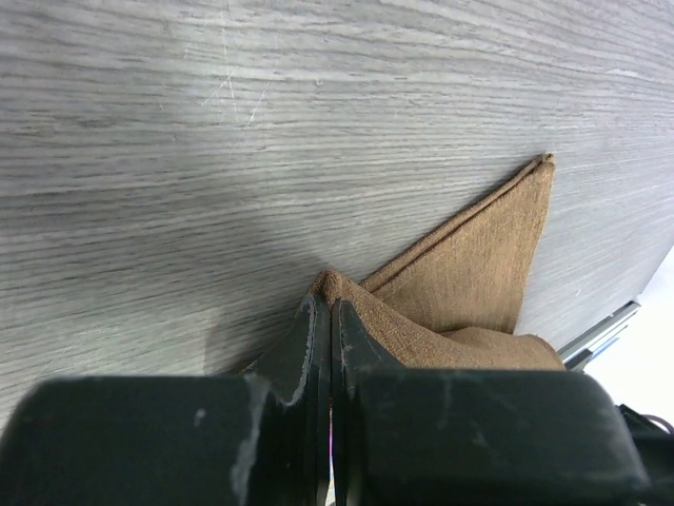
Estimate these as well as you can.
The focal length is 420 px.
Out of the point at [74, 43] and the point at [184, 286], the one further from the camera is the point at [184, 286].
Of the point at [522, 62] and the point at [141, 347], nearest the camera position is the point at [141, 347].
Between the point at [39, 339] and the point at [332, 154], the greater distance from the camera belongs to the point at [332, 154].
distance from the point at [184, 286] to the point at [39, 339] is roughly 3.6 cm
